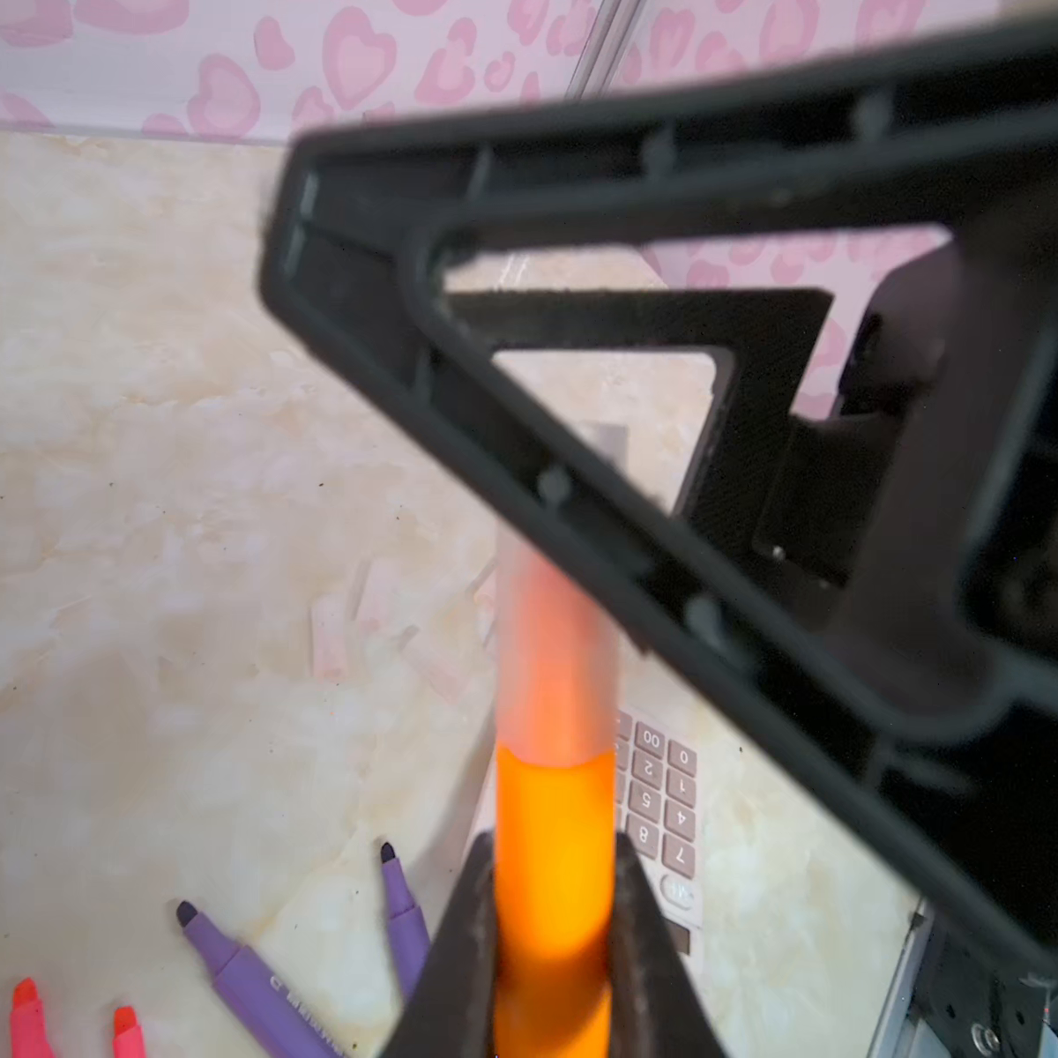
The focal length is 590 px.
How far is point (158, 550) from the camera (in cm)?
28.4
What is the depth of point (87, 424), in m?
0.302
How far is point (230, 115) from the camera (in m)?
0.498
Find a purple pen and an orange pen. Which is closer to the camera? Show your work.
Purple pen: at (256, 994), depth: about 20.7 cm
Orange pen: at (555, 1008), depth: about 6.6 cm
Comparison: 6.6 < 20.7
Closer to the camera: orange pen
